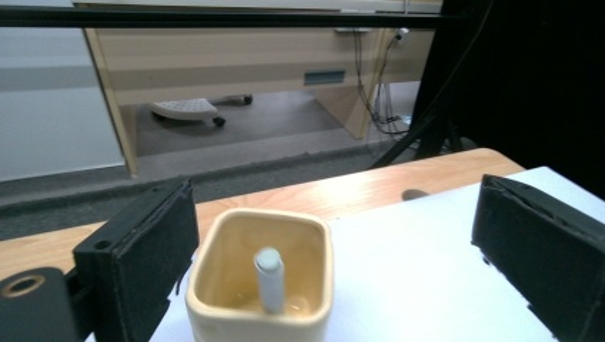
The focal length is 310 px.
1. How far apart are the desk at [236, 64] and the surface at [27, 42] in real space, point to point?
0.66 meters
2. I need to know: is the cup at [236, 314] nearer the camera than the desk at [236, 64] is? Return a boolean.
True
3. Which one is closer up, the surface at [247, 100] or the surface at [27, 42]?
The surface at [27, 42]
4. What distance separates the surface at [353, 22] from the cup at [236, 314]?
1.03 meters
